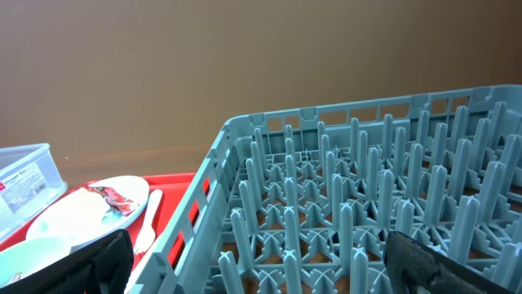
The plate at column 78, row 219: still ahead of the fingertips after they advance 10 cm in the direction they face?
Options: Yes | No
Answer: Yes
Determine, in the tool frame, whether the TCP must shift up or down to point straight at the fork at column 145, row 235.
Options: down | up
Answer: down
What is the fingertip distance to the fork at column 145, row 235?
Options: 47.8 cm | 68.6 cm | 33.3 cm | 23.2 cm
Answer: 33.3 cm
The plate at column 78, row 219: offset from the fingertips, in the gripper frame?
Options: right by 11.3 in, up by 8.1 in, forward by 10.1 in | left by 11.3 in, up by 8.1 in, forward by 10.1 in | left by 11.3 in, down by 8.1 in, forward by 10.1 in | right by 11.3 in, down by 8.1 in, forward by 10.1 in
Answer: left by 11.3 in, down by 8.1 in, forward by 10.1 in
